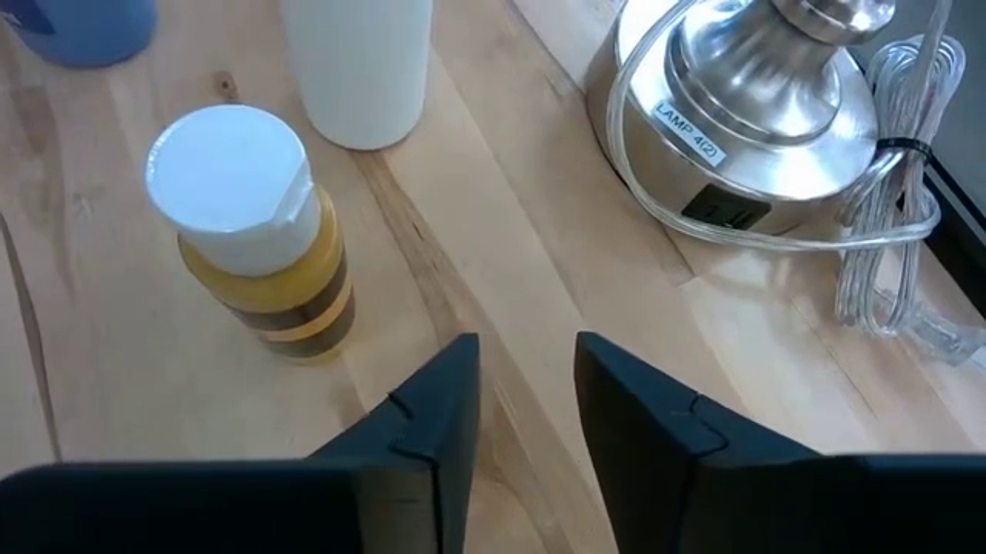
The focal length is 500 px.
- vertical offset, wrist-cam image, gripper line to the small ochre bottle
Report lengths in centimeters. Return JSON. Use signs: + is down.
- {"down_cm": -3.9}
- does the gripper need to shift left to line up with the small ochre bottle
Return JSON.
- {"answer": true}
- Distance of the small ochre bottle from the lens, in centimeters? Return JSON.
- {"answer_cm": 8.6}
